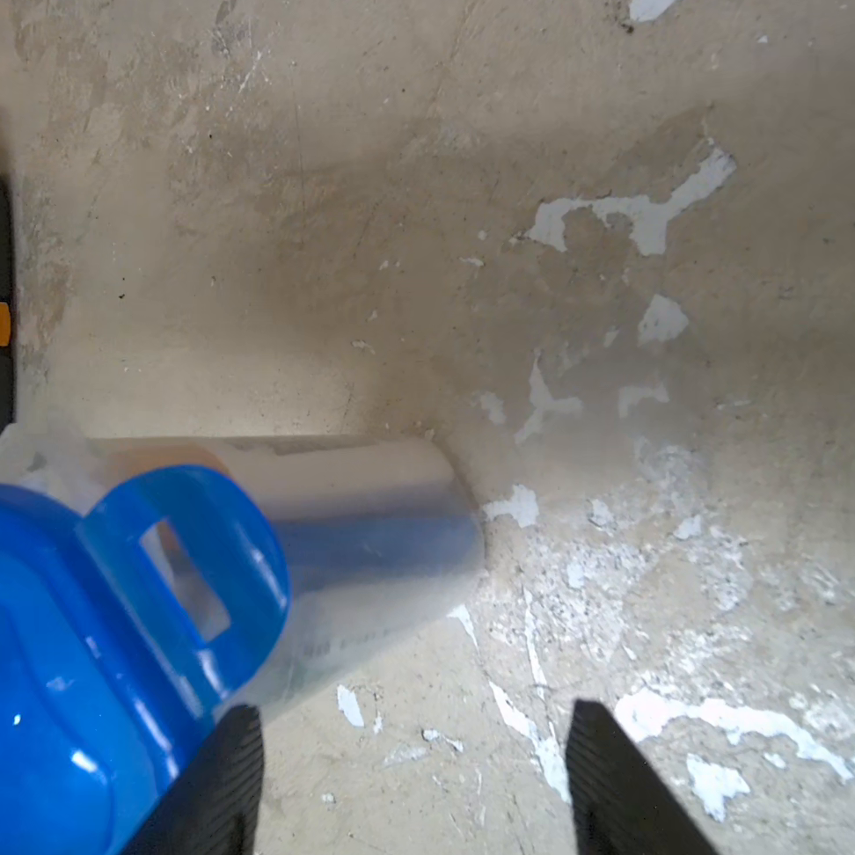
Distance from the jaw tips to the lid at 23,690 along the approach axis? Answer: The lid at 23,690: 0.6cm.
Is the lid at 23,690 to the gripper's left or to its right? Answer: Going by the photo, left.
